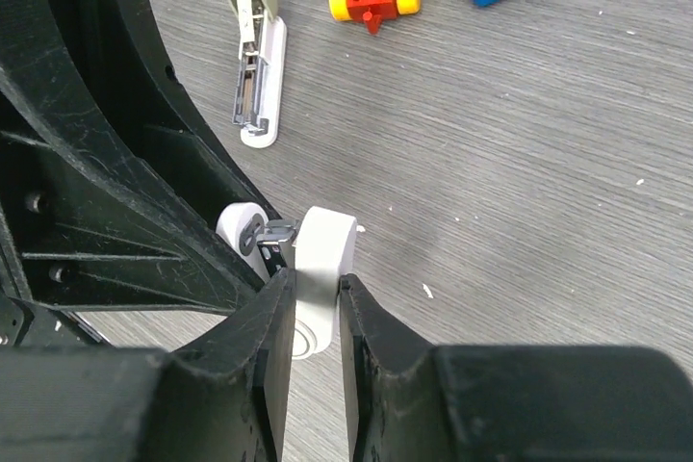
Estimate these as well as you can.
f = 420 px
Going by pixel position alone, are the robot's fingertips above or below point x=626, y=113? below
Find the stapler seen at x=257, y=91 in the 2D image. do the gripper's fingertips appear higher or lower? lower
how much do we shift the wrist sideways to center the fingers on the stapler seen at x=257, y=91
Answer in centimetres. left: 4.8 cm
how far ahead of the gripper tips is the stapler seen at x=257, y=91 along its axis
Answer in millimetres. 198 mm
